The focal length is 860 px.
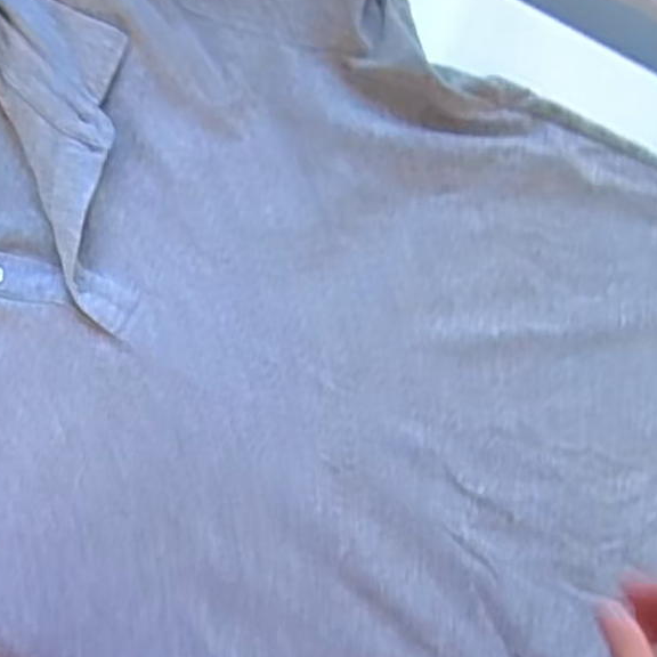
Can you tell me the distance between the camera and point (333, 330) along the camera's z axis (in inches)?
22.48

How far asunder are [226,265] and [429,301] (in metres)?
0.140

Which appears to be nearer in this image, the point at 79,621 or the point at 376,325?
the point at 79,621

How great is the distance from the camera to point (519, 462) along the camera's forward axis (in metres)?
0.597

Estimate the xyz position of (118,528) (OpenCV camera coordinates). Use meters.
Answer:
(-0.132, 0.125, 0.516)

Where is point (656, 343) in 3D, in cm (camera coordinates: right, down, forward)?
(22.9, 1.3, 64.3)

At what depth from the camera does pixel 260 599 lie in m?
0.538

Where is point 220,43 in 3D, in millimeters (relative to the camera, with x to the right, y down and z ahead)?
(-72, -183, 566)

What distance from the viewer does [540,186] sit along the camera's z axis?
0.626 m

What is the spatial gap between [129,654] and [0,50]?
1.242 feet

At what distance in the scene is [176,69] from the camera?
1.823ft

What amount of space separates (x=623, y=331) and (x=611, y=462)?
0.303 ft

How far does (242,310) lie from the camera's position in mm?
554

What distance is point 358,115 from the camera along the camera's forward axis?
0.585 metres

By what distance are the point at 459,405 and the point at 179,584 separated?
220 millimetres

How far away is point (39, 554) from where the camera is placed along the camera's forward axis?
500 mm

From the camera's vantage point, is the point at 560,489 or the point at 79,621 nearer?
the point at 79,621

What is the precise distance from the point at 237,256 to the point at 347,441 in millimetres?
141

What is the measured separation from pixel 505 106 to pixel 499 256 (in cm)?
10.2

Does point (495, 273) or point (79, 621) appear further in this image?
point (495, 273)

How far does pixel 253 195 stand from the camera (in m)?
0.567
